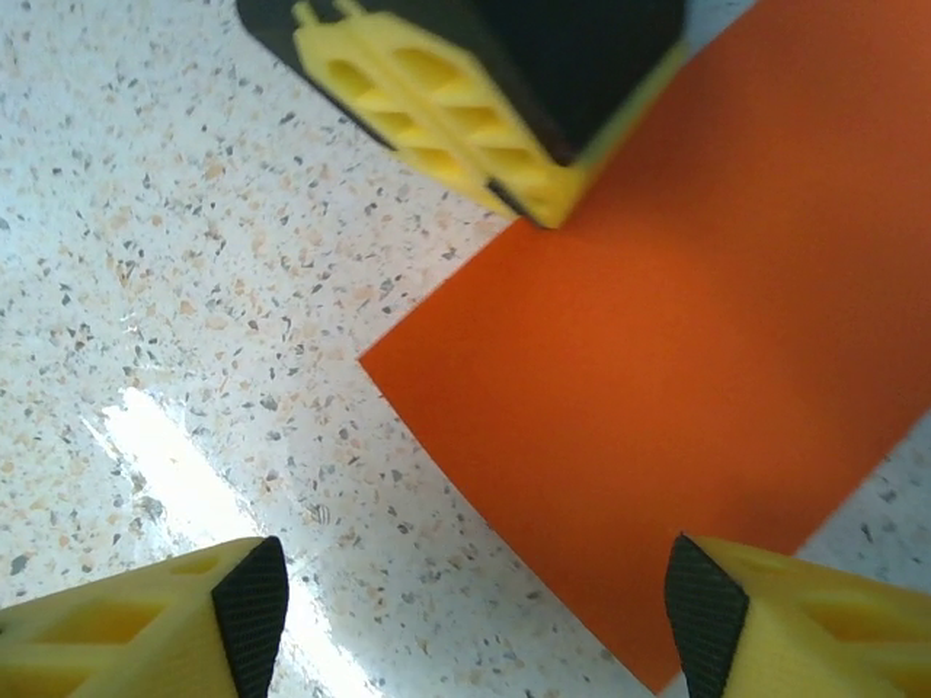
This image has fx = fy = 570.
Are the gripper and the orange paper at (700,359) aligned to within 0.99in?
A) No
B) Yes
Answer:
A
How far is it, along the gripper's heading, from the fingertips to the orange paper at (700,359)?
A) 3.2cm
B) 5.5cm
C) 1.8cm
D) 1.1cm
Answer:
B
